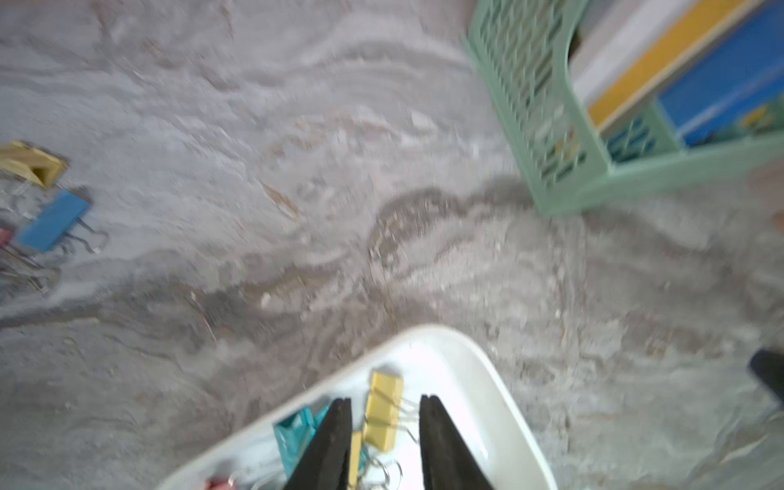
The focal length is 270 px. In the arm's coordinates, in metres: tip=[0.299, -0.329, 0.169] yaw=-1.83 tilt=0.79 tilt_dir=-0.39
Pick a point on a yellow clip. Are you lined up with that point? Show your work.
Yellow clip: at (384, 413)
Going straight down, the gripper lands at: (363, 370)
Gap right in the picture ≈ 0.018 m
Gap up in the picture ≈ -0.029 m
Picture right, in the arm's axes = (cos(yaw), sin(yaw)) = (cos(-1.83), sin(-1.83)) = (-0.256, -0.967)
Picture up, in the arm's axes = (-sin(yaw), cos(yaw)) = (0.967, -0.256)
Move = gap right · picture right + gap up · picture up = 0.018 · (-0.256, -0.967) + (-0.029) · (0.967, -0.256) = (-0.033, -0.010) m
Goal = tip + move = (0.299, -0.329) + (-0.033, -0.010) = (0.266, -0.339) m
Length of the move = √((-0.033)² + (-0.010)²) = 0.034 m
Lined up (within 0.02 m)? 0.034 ≥ 0.02, so no
